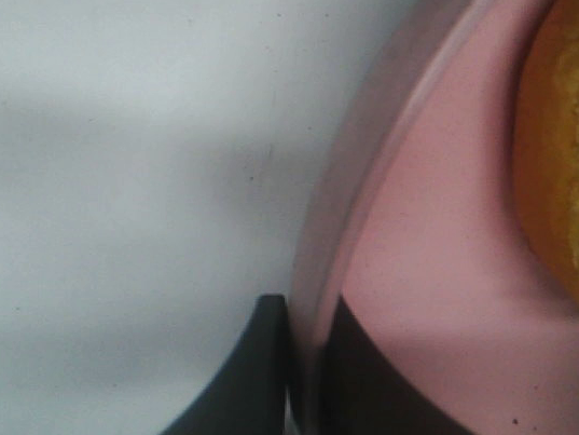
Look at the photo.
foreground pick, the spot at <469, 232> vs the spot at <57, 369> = The spot at <469, 232>
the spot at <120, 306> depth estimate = 8 in
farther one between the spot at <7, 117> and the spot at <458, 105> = The spot at <7, 117>
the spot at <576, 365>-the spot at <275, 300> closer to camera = The spot at <275, 300>
